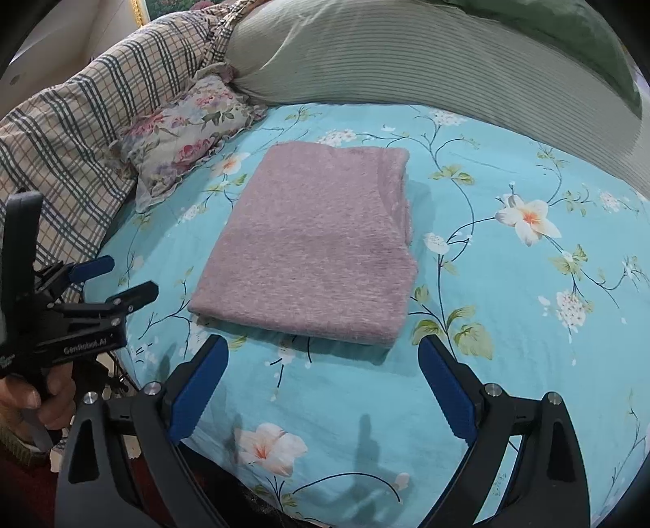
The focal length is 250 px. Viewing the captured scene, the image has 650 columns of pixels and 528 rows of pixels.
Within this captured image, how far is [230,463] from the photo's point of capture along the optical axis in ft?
0.530

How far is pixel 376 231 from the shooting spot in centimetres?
22.7

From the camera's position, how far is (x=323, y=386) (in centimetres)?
19.4

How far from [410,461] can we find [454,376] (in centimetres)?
12.9

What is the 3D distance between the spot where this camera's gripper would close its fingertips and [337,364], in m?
0.091

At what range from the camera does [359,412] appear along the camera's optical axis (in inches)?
6.96

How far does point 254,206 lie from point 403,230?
0.175 m

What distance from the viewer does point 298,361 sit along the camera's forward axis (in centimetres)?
21.2

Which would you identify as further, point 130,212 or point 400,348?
point 130,212

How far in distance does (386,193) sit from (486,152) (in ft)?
0.923

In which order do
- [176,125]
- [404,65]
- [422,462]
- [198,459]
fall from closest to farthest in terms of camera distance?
[422,462]
[198,459]
[404,65]
[176,125]

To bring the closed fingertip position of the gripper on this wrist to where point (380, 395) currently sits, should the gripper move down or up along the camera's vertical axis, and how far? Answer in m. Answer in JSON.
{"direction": "down", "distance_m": 0.069}

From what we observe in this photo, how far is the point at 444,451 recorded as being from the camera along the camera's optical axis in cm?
13.8

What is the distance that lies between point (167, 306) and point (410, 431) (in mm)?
304

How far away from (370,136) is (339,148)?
0.346 ft

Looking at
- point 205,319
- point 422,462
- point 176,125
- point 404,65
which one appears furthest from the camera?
point 176,125

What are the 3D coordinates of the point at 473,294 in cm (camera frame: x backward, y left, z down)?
(-22.1, -15.5, 2.8)

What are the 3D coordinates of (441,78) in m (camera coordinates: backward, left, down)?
(-0.366, -0.251, -0.397)

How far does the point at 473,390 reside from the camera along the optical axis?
6.9cm

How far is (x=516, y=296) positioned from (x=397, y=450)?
19.0 centimetres

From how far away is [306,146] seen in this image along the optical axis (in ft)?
1.208

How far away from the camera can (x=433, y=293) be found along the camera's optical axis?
0.234 m

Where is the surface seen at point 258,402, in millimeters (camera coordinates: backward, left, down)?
(-190, 55, 118)

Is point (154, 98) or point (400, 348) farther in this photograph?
point (154, 98)

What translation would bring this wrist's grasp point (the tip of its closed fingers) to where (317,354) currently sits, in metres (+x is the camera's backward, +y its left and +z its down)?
(-0.085, 0.006, 0.042)

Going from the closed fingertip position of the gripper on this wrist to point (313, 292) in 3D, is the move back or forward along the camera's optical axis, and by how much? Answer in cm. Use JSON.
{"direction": "forward", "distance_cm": 8.9}

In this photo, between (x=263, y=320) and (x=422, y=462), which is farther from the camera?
(x=263, y=320)
